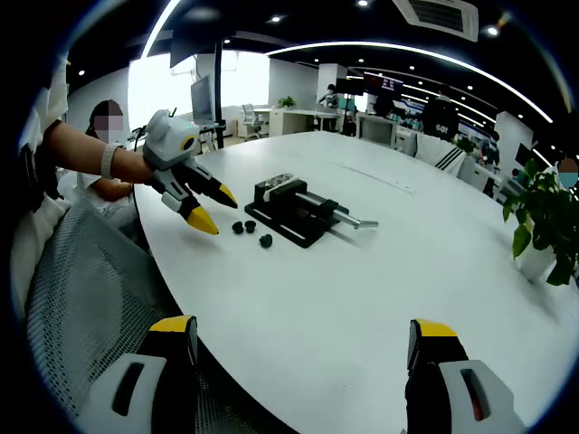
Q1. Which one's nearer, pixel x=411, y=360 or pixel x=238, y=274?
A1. pixel x=411, y=360

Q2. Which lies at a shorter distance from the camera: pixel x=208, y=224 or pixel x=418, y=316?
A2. pixel x=418, y=316

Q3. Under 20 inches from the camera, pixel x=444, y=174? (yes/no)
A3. No.

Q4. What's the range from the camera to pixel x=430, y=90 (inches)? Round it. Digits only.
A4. 118

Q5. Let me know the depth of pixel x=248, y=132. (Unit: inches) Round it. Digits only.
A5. 146

